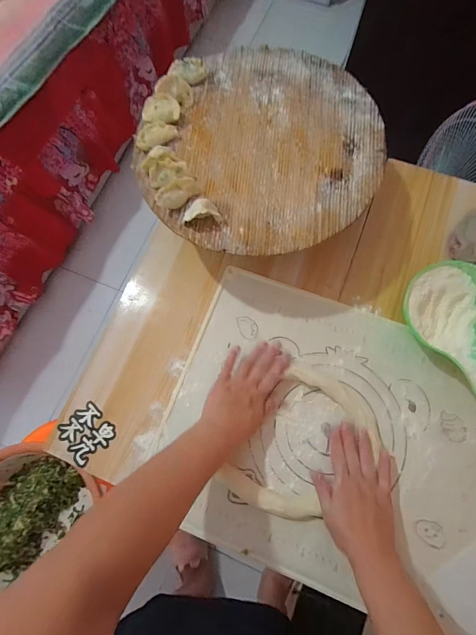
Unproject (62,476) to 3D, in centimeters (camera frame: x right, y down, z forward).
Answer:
(-36.1, 32.7, 63.7)

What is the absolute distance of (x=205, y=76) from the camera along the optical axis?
48.5cm

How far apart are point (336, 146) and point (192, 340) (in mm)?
364

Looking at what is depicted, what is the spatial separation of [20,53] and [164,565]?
1325mm

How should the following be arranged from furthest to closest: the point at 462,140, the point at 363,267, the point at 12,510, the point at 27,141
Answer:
the point at 27,141 → the point at 462,140 → the point at 12,510 → the point at 363,267

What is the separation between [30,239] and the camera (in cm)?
94.4

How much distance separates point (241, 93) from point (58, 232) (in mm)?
816

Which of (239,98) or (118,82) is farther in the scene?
(118,82)

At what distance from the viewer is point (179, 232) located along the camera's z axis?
0.426 meters

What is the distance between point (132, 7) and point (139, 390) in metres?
1.180

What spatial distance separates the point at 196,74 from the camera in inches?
18.84

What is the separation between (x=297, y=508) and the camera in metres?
0.423

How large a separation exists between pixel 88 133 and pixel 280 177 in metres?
0.856

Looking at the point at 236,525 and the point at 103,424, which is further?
the point at 103,424

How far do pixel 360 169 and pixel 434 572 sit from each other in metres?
0.566

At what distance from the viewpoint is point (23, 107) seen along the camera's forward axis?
77.8cm

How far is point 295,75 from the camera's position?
485mm

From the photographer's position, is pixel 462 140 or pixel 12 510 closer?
pixel 12 510

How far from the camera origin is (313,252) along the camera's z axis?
541 mm

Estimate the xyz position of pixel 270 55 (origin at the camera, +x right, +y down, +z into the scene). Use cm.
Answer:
(5.2, -41.9, 49.8)

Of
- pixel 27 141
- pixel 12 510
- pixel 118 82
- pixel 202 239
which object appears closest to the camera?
pixel 202 239

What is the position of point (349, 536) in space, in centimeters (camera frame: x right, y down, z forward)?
(13.5, 26.5, 37.7)

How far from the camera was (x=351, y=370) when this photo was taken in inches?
19.32
